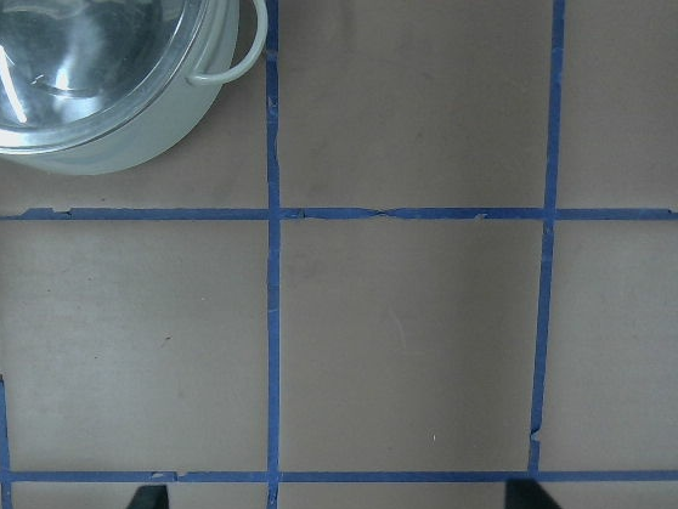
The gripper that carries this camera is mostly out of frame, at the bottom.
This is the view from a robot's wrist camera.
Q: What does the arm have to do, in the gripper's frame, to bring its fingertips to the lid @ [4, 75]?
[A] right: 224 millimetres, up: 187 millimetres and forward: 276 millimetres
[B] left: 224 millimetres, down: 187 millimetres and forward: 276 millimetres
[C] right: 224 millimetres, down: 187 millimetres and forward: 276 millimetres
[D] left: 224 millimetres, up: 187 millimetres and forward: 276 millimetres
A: D
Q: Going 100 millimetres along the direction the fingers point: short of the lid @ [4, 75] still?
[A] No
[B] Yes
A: B
